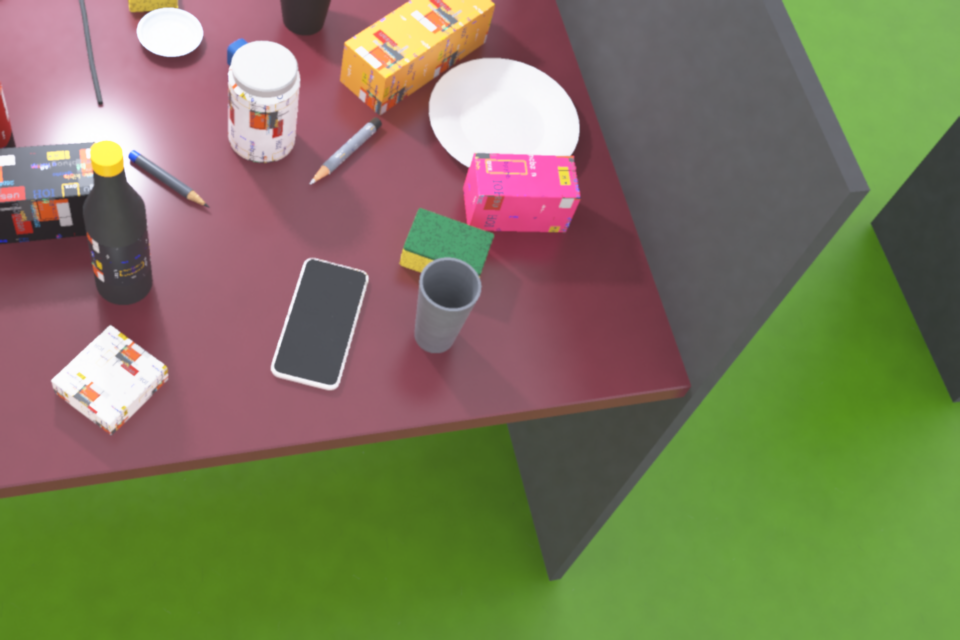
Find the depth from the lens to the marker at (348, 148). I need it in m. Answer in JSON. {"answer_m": 1.43}
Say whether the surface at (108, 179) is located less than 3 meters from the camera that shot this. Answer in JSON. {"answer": true}
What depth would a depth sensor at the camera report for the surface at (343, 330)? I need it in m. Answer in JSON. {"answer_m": 1.31}
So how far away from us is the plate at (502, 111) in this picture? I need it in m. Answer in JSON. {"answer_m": 1.51}
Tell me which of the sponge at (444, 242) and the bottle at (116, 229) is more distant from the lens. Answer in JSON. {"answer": "sponge"}
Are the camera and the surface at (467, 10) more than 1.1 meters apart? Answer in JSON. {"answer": true}
